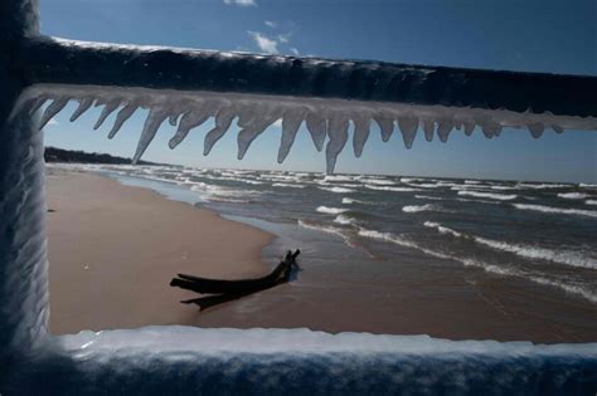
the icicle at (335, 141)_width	2.8 cm
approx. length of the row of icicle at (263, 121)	88.6 cm
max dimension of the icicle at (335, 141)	9.6 cm
